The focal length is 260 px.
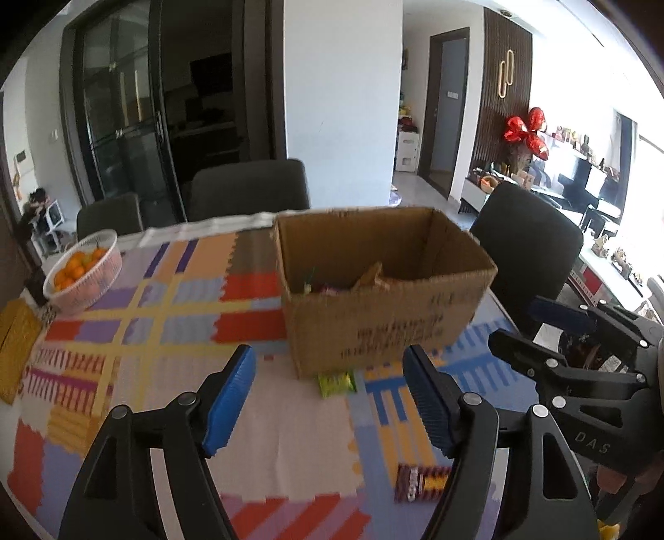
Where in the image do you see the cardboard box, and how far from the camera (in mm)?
(386, 287), 214 mm

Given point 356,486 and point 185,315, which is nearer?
point 356,486

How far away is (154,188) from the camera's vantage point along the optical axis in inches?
51.71

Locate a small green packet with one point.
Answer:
(337,383)

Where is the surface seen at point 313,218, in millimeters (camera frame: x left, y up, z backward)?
(19, 80, -313)

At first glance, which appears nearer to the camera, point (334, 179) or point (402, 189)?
point (334, 179)

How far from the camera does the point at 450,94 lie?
2.42m

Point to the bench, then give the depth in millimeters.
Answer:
(158,315), 375 millimeters

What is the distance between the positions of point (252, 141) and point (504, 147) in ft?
7.79

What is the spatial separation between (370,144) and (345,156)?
15.5cm

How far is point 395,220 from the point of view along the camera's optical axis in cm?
33.9

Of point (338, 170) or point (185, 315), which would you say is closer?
point (185, 315)

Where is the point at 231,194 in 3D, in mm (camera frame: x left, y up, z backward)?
(295, 266, -702)

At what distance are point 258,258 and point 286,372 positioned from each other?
0.856 feet

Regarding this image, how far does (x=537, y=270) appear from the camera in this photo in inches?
21.74

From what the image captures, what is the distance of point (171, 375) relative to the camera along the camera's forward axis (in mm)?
293

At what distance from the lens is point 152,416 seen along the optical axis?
6.5cm

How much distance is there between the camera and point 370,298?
21.7 cm

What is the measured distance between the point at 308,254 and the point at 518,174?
9.012ft

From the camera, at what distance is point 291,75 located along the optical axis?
0.93 metres
